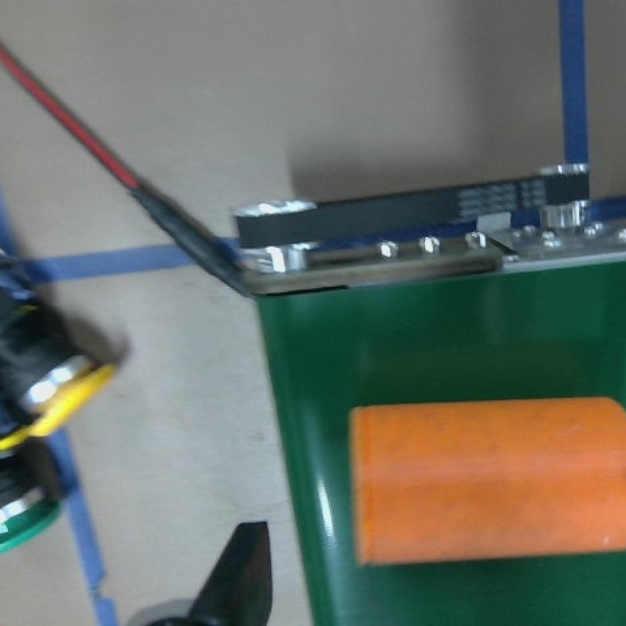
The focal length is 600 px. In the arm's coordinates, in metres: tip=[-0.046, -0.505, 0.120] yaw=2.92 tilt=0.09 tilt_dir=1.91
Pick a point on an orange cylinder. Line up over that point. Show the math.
Orange cylinder: at (461, 481)
Going straight down, the gripper lands at: (438, 481)
Offset right in the image ≈ 0.007 m
Offset up in the image ≈ 0.000 m
Image right, in the arm's axes = (cos(yaw), sin(yaw)) = (cos(2.92), sin(2.92)) = (-0.976, 0.220)
Image up, in the arm's axes = (-sin(yaw), cos(yaw)) = (-0.220, -0.976)
Move = offset right × image right + offset up × image up = 0.007 × (-0.976, 0.220) + 0.000 × (-0.220, -0.976) = (-0.007, 0.002) m
Goal = tip + move = (-0.046, -0.505) + (-0.007, 0.002) = (-0.053, -0.503) m
Length of the move = √((-0.007)² + 0.002²) = 0.007 m
Lined up before moving (within 0.02 m)? 0.007 < 0.02, so yes
